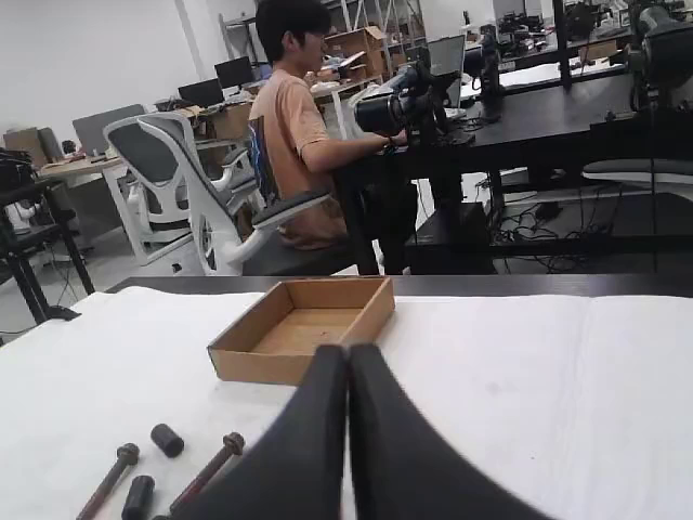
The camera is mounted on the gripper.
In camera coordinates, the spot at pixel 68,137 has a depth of 15.8 feet.
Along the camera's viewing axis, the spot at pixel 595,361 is 1.5 feet out.
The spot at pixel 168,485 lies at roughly 1.4 feet from the camera.
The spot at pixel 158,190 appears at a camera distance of 9.4 feet.
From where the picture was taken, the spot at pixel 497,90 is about 6.8 feet away.
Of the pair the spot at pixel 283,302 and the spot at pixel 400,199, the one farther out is the spot at pixel 400,199.
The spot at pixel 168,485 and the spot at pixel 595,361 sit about 1.2 feet from each other.
